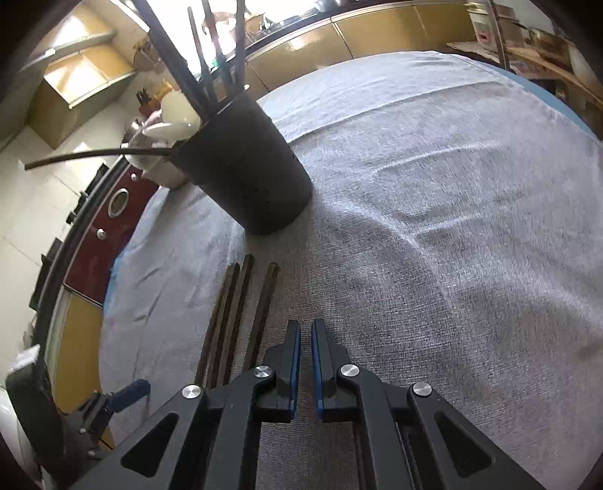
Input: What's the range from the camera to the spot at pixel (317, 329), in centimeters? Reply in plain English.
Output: The spot at pixel (317, 329) appears at a camera distance of 11.3 centimeters.
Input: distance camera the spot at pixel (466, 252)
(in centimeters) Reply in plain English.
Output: From where the picture was taken, the spot at pixel (466, 252) is about 10.5 centimeters away.
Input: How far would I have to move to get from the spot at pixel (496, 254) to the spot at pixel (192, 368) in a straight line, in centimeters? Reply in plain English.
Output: The direct distance between the spot at pixel (496, 254) and the spot at pixel (192, 368) works out to 23.0 centimeters.
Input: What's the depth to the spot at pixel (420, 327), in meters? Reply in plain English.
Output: The depth of the spot at pixel (420, 327) is 0.102 meters.
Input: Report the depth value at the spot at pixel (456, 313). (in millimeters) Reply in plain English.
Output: The estimated depth of the spot at pixel (456, 313) from the camera is 95 millimeters.
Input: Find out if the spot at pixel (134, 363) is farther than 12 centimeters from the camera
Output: Yes.
